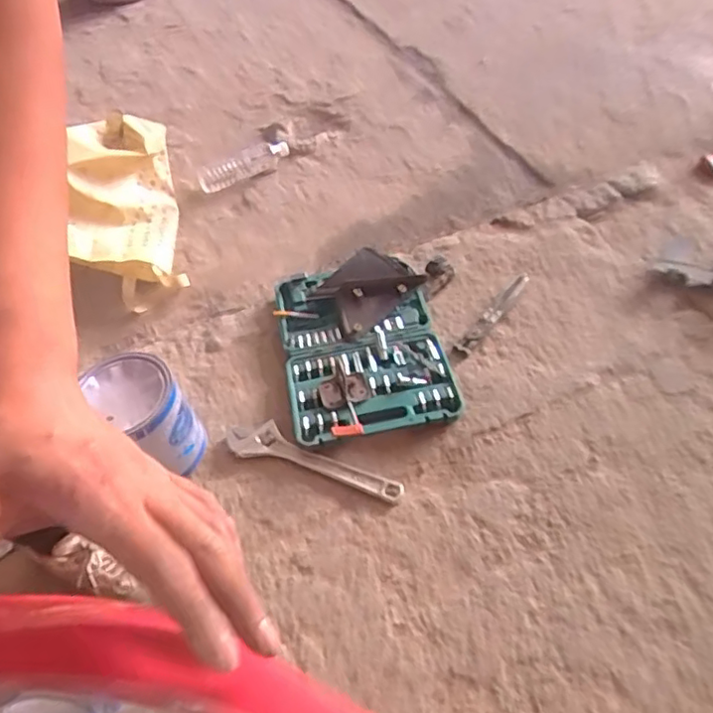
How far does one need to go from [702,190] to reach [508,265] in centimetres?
53.6

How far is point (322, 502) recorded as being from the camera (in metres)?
0.924

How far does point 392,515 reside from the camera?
2.977ft

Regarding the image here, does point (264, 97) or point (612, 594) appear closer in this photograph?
point (612, 594)

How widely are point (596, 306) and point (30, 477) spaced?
110.2 cm

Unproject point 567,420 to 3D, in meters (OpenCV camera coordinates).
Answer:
(0.343, 0.104, 0.998)

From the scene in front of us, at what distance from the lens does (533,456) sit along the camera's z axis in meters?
0.964

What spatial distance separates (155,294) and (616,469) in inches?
37.45

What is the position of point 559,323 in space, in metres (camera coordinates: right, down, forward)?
(0.381, -0.062, 1.153)

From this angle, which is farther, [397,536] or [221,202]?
[221,202]

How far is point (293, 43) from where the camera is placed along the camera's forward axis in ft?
6.588

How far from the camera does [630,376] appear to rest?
1064 millimetres

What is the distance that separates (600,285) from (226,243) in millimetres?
815

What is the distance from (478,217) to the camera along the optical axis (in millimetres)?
1383

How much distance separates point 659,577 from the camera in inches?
32.90

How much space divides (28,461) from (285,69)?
6.123 feet

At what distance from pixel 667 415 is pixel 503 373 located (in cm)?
27.2

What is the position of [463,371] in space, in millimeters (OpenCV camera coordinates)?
(189, 27, 1086)

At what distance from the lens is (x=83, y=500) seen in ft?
0.803

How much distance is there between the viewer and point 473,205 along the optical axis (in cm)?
143.6

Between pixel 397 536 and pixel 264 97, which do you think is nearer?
pixel 397 536

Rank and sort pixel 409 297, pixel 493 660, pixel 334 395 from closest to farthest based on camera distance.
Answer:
1. pixel 493 660
2. pixel 334 395
3. pixel 409 297

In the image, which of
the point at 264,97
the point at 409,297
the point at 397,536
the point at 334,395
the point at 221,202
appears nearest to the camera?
the point at 397,536
